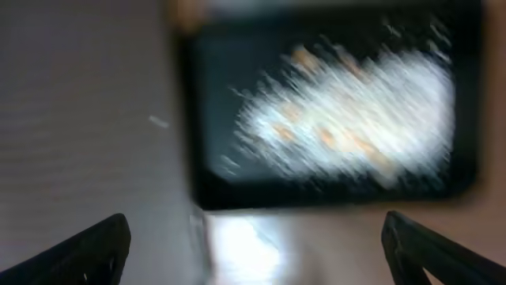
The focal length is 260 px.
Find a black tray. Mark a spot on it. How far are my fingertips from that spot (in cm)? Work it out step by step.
Where the fingertips would meet: pixel (250, 235), depth ≈ 9.5 cm
Black tray: pixel (236, 48), depth ≈ 27.4 cm
Ahead = object depth - fingertip depth = 27.4 - 9.5 = 17.9 cm
Right of the fingertips ≈ -1.5 cm
Down from the fingertips ≈ -13.4 cm
Total distance = sqrt(ahead^2 + right^2 + down^2) = sqrt(17.9^2 + (-1.5)^2 + (-13.4)^2) = 22.4 cm
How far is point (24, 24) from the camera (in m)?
0.30
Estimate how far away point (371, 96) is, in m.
0.26
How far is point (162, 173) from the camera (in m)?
0.30
